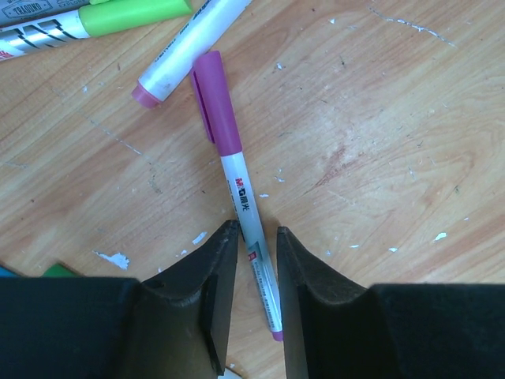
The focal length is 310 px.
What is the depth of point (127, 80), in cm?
13.2
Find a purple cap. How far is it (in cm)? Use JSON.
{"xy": [214, 103], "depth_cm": 12.7}
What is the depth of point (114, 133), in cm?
13.7
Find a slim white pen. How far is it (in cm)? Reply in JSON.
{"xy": [246, 205], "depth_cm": 14.0}
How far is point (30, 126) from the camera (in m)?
0.134
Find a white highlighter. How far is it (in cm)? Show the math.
Position in the image: (185, 47)
Endpoints: (176, 35), (199, 55)
Apparent size = √((199 − 176)² + (55 − 35)²) = 30 px
Actual size ≈ 1.1 cm
Distance from the camera = focal length × actual size / apparent size = 310 × 1.1 / 30 = 11.4 cm
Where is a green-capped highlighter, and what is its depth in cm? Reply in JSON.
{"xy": [135, 14], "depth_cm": 11.8}
